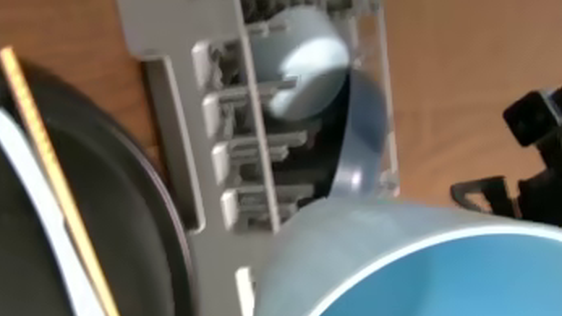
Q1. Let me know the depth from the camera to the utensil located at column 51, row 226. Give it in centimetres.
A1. approx. 32.4 cm

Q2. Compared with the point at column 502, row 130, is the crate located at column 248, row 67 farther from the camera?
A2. no

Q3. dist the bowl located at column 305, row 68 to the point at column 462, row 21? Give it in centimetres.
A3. approx. 40.1 cm

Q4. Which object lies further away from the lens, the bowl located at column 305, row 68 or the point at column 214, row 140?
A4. the bowl located at column 305, row 68

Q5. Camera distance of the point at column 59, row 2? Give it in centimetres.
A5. approx. 36.3 cm

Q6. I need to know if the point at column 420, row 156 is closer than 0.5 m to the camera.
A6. no

